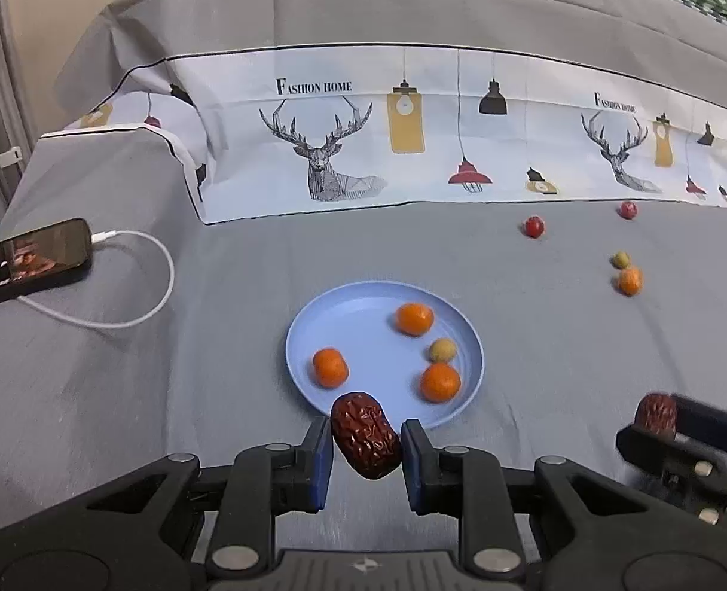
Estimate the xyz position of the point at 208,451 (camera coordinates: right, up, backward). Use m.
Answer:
(-0.139, -0.138, -0.362)

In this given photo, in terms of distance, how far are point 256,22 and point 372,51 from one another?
197 mm

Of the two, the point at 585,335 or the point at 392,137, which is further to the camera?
the point at 392,137

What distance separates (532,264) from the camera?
22.82 inches

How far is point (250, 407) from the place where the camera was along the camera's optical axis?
0.40 m

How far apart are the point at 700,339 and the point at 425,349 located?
0.40 metres

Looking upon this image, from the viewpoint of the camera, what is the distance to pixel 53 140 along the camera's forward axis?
1.471 feet

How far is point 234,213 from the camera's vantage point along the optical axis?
2.091 feet

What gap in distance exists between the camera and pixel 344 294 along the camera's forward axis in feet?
1.61

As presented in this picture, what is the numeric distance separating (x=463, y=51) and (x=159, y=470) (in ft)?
2.57

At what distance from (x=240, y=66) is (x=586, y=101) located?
2.115 ft

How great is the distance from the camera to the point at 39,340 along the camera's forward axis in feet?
0.83

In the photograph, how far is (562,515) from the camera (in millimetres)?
69

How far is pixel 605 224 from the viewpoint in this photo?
0.67 m

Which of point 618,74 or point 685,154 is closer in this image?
point 618,74

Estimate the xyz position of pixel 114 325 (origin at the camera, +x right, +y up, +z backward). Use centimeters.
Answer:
(-18.4, -2.0, -29.2)

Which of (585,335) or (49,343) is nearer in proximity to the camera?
(49,343)
